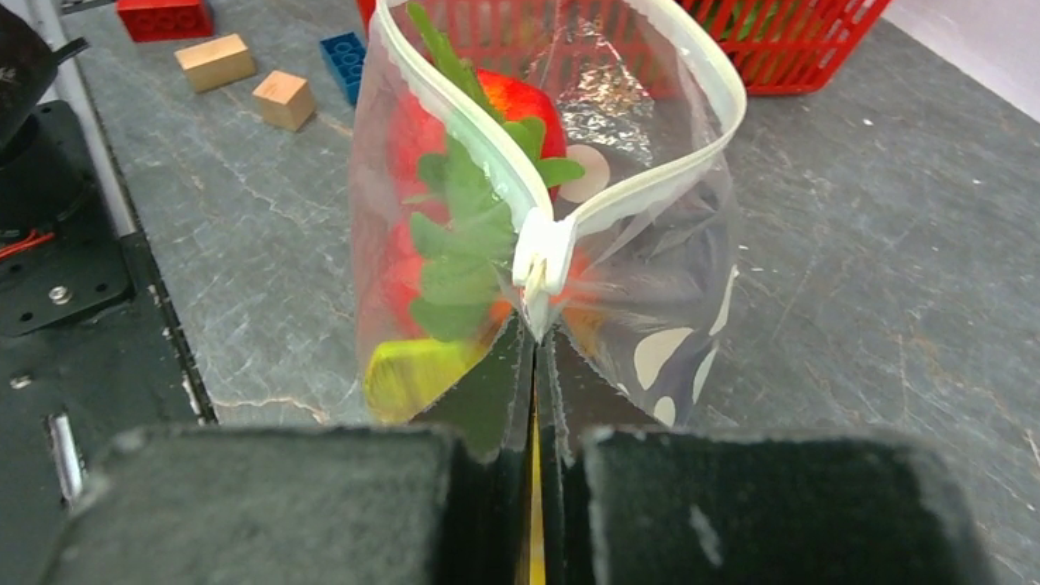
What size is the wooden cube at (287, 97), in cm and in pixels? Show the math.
Real span ≈ 4.2 cm
Edge pixels: (267, 120), (304, 79)
Span in the image = sqrt((304 - 267)^2 + (120 - 79)^2) = 55 px
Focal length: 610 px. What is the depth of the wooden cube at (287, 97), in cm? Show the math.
Depth = focal length * real span / span in the image = 610 * 4.2 / 55 = 46.6 cm
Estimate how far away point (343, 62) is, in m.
0.491
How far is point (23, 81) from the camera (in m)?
0.325
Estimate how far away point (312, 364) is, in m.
0.365
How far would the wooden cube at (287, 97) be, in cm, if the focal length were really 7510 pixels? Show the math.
Depth = focal length * real span / span in the image = 7510 * 4.2 / 55 = 573.5 cm
